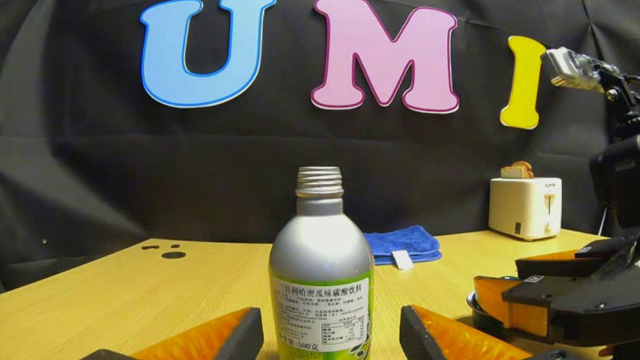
Of the two, pixel [161, 317] and pixel [129, 238], the one nearest the camera is pixel [161, 317].
Between pixel [131, 315] and pixel [425, 348], the more distant from the lens is pixel [131, 315].
Between pixel [461, 40] and pixel [286, 258], the lens is nearest to pixel [286, 258].
The Euclidean distance from pixel [286, 258] to pixel [257, 95] measures 48.5 cm.
The photo places pixel [257, 95] at a depth of 55.2 cm.
The actual distance between pixel [131, 315] and pixel [161, 317] is close to 4.0 cm.
Pixel [129, 238] and pixel [425, 348] sit about 67.3 cm from each other.
